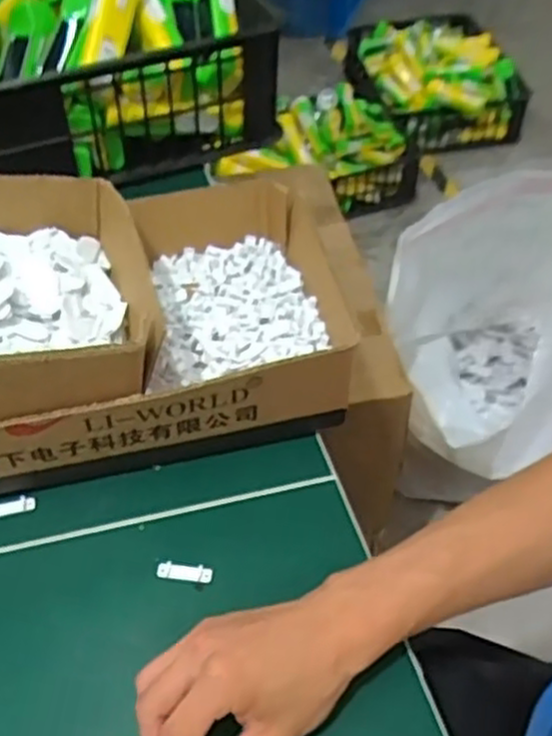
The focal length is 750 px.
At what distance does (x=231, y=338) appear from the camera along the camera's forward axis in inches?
23.90

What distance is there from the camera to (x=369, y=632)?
0.42m

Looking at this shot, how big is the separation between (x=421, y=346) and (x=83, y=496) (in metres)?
0.92

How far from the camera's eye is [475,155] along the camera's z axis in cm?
230.0

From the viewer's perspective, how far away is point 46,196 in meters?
0.62

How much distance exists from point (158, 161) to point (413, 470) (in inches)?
31.27

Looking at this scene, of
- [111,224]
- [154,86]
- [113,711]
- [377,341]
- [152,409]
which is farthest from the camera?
[377,341]

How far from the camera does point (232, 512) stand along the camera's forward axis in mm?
545

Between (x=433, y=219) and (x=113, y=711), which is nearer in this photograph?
(x=113, y=711)

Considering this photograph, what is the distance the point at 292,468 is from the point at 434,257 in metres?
0.67

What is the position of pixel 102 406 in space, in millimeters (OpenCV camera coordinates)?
(-117, 27, 494)

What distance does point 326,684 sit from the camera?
40.8 centimetres

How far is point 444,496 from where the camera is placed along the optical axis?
4.687 feet

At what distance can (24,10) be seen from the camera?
0.82 metres

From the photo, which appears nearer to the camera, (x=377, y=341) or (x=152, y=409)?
(x=152, y=409)

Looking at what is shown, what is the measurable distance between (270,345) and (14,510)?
234mm

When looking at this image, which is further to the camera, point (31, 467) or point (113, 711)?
point (31, 467)

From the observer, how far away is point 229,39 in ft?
2.62

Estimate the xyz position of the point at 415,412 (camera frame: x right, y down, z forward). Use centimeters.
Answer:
(18.9, 6.5, 105.1)

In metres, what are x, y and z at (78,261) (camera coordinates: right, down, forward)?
(-0.162, -0.086, 0.606)

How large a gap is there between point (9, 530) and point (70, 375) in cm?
14.0

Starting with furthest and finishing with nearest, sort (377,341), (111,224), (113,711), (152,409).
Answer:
(377,341)
(111,224)
(152,409)
(113,711)

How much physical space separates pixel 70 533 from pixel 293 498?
0.547ft
